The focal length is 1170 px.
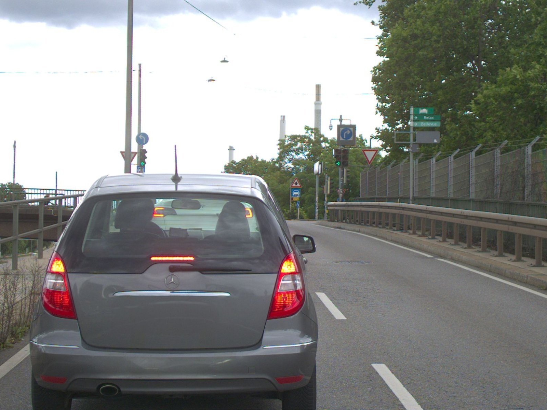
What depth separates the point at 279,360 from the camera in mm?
6776

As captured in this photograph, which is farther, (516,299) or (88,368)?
(516,299)

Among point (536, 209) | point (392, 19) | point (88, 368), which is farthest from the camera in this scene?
point (392, 19)

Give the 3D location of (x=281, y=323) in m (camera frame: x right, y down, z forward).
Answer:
(0.04, 0.69, 6.84)

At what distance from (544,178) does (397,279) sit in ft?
19.7

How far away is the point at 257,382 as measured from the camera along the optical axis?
6.75m

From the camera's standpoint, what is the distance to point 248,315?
22.4ft

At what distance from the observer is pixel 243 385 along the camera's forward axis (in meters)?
6.71

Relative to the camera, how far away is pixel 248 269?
267 inches

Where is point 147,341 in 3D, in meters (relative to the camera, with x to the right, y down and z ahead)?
(-0.73, 0.79, 6.77)

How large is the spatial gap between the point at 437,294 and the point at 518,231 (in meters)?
5.43

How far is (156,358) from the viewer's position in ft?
21.9

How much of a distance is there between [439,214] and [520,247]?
5427mm

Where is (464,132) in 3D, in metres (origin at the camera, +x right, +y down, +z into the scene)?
(6.09, -2.29, 37.49)

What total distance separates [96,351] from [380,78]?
39.0 m

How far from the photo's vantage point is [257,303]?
22.3 ft

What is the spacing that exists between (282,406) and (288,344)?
1.80ft

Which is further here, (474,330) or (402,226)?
(402,226)

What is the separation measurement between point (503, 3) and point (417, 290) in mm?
23812

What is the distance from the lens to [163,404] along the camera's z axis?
7363mm

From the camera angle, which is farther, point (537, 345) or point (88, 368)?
point (537, 345)

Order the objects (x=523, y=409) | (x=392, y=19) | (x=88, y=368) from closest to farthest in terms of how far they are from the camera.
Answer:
(x=88, y=368)
(x=523, y=409)
(x=392, y=19)

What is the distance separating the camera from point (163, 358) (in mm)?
6780
